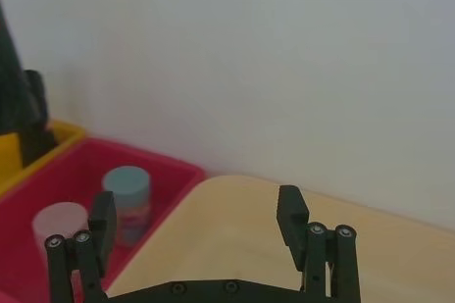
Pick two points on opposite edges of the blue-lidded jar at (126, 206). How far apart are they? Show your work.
Real span: about 8.8 cm
Edge pixels: (126, 166), (126, 245)
Span in the image = 245 - 166 = 79 px
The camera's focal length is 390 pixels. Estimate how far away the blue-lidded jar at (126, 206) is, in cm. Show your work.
Depth = focal length * real span / span in the image = 390 * 8.8 / 79 = 43.4 cm
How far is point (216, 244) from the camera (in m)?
0.431
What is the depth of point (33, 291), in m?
0.387
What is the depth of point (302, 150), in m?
0.402
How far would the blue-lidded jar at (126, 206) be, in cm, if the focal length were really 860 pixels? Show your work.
Depth = focal length * real span / span in the image = 860 * 8.8 / 79 = 95.8 cm
